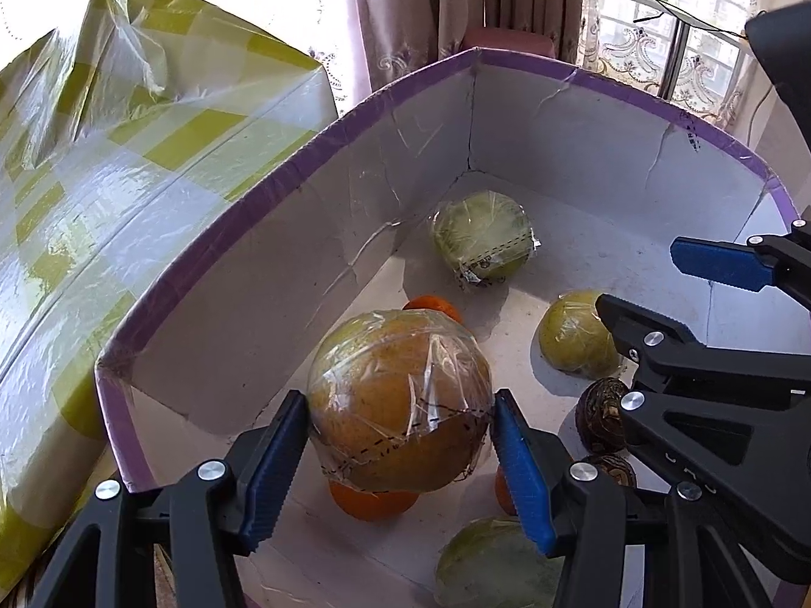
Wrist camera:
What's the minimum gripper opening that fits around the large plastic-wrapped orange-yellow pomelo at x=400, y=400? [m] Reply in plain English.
Width-wise, the large plastic-wrapped orange-yellow pomelo at x=400, y=400 comes in at 0.058 m.
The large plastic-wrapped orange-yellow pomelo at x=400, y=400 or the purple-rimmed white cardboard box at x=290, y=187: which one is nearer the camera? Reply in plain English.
In this photo, of the large plastic-wrapped orange-yellow pomelo at x=400, y=400 and the purple-rimmed white cardboard box at x=290, y=187, the one closer to the camera is the large plastic-wrapped orange-yellow pomelo.
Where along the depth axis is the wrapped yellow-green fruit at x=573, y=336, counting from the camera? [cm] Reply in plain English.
Measured from the camera, the wrapped yellow-green fruit at x=573, y=336 is 19.8 cm away.
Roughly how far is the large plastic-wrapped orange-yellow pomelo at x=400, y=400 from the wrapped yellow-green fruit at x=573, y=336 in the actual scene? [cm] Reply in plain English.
In the real scene, the large plastic-wrapped orange-yellow pomelo at x=400, y=400 and the wrapped yellow-green fruit at x=573, y=336 are separated by 14.0 cm, point to point.
